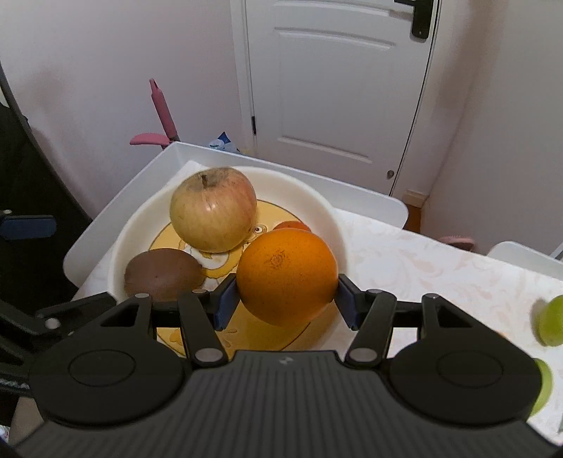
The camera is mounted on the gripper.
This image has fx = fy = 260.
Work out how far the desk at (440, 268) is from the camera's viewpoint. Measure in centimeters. 21.4cm.
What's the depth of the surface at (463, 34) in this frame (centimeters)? 57.9cm.
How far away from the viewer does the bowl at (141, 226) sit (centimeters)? 21.8cm.
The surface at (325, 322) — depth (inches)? 6.5in.
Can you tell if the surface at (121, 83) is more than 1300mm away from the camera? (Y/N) N.
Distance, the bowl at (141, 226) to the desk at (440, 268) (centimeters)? 28.3cm.
